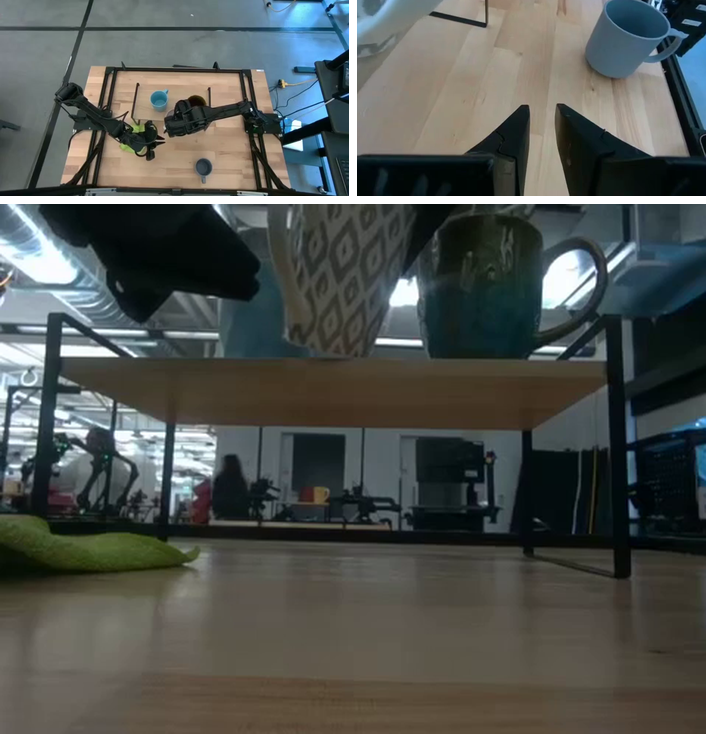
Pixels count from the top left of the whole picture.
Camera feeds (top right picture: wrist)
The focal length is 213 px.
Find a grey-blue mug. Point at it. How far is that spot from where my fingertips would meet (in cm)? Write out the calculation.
Where the fingertips would meet: at (541, 117), depth ≈ 11.0 cm
Grey-blue mug: at (626, 35), depth ≈ 26.3 cm
Forward = object depth − fingertip depth = 26.3 − 11.0 = 15.3 cm
Right of the fingertips ≈ 12.2 cm
Down from the fingertips ≈ -7.5 cm
Distance = √(forward² + right² + down²) = √(15.3² + 12.2² + (-7.5)²) = 21.0 cm
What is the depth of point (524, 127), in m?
0.079
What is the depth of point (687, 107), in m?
0.302
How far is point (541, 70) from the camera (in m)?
0.319
